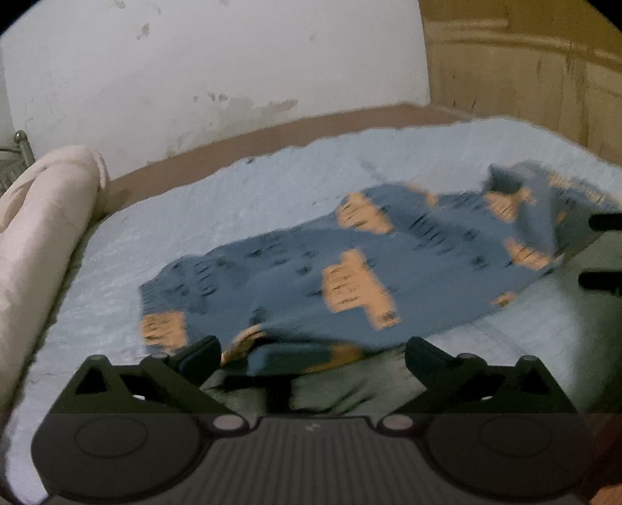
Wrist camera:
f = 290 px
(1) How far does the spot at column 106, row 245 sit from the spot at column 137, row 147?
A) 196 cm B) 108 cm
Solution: B)
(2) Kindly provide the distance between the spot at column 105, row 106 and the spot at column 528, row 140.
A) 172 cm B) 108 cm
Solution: A)
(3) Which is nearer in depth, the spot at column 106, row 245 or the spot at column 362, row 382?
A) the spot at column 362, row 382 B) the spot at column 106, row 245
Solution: A)
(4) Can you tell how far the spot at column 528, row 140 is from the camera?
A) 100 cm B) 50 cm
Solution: B)
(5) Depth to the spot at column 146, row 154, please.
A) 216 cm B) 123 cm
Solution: B)
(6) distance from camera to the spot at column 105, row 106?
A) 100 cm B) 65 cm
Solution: A)
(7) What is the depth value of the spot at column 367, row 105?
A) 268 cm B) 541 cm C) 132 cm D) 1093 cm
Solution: C)
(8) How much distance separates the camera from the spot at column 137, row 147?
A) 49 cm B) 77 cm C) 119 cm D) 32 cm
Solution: C)
